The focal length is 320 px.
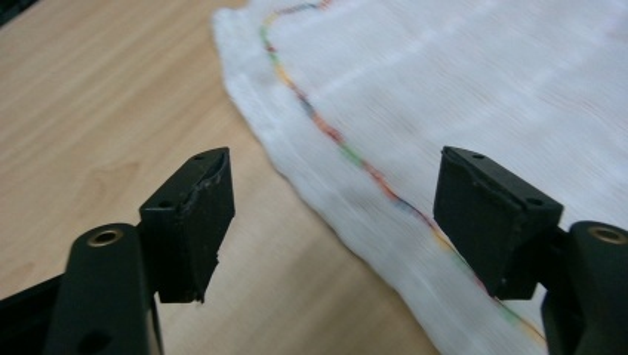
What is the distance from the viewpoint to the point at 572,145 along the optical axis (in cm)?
13.2

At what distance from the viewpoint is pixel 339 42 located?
17.4cm

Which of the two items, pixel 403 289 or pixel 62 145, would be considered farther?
pixel 62 145

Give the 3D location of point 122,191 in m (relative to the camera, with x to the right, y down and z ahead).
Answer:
(-0.094, 0.007, 0.158)

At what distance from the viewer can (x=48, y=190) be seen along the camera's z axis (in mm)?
166

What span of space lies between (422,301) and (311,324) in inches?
1.67

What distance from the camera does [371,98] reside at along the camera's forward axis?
156 mm

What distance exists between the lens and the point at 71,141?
17.7cm

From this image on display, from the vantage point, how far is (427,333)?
0.11 m

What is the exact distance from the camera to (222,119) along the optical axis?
0.17 m

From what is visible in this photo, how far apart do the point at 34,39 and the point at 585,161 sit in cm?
32.7

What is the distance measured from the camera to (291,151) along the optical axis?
152 millimetres

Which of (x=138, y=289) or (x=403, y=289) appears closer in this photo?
(x=138, y=289)

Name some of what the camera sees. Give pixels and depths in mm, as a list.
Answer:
- hem (311, 200): 141 mm

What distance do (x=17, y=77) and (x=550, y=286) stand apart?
0.957 feet

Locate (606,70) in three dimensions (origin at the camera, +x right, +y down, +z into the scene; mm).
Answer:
(132, -48, 143)

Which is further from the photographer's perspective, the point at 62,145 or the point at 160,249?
the point at 62,145

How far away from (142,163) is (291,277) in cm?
9.7
